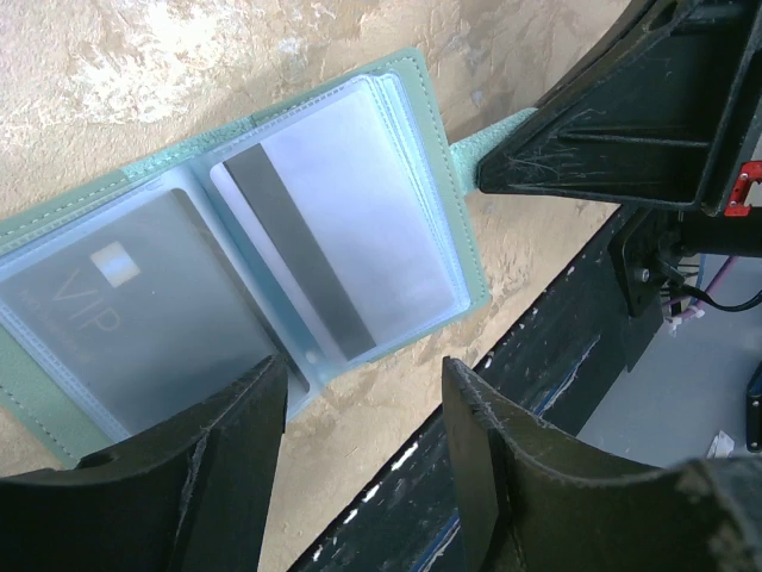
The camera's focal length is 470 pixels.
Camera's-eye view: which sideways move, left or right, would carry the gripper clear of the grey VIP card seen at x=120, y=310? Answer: right
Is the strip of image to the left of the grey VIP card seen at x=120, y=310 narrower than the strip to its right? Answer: yes
